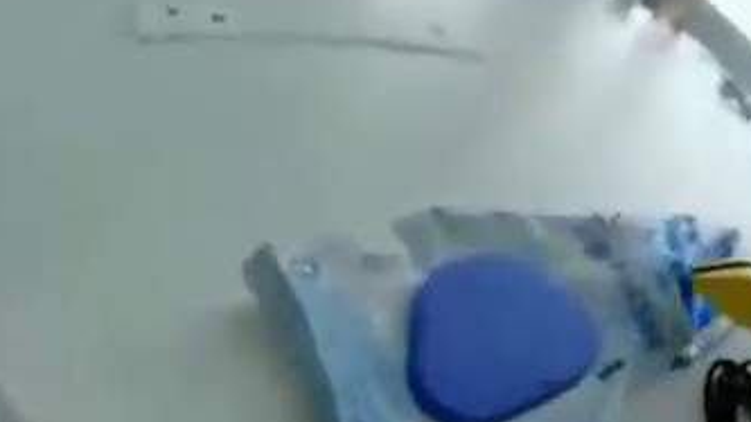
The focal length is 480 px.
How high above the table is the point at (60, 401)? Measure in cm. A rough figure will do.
~0 centimetres
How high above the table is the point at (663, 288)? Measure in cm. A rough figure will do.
~3 centimetres
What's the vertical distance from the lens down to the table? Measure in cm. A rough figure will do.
~17 centimetres
